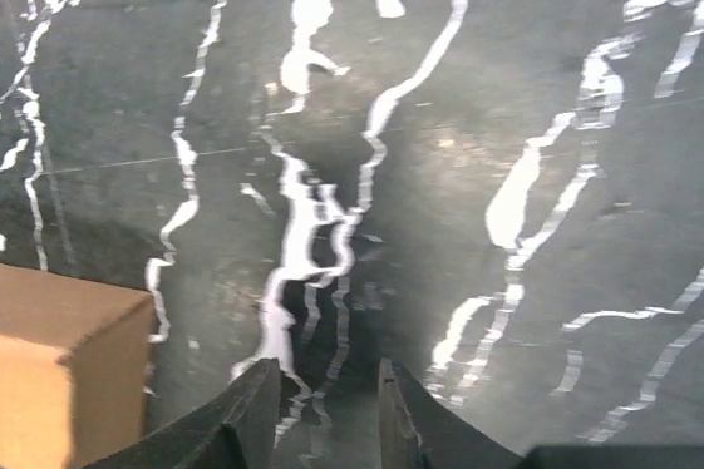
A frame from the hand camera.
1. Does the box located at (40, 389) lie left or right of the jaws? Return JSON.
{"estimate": "left"}
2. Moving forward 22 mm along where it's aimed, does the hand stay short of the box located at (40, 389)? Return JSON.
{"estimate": false}
